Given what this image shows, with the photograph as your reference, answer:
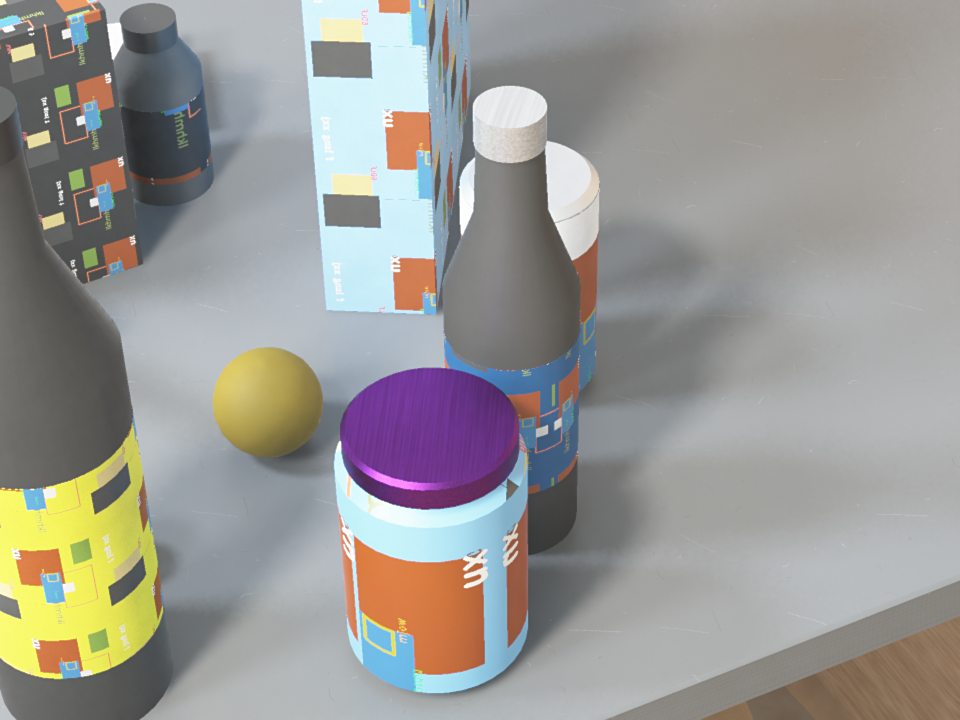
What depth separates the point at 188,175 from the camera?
48.07 inches

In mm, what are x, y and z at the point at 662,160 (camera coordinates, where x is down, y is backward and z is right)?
(-113, -1254, 104)

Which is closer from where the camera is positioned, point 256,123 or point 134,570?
point 134,570

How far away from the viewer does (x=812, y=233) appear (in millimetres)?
1201

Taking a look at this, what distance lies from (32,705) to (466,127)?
482mm

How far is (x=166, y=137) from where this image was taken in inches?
47.22

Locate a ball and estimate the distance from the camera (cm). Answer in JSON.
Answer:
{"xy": [267, 402], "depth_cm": 103.9}

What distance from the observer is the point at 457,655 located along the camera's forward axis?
939mm

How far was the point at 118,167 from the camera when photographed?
1.144 metres

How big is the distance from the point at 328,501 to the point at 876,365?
28.9cm

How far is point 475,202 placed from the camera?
0.918 m

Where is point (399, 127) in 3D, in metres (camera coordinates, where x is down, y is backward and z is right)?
(-0.114, -1.077, -0.039)

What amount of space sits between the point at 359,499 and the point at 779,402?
285 millimetres

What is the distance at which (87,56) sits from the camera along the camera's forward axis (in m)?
1.095

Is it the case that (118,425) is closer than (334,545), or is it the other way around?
(118,425)

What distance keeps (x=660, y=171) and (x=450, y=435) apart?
39.1 centimetres

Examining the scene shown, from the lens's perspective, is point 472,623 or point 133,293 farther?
point 133,293

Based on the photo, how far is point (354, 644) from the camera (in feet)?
3.171
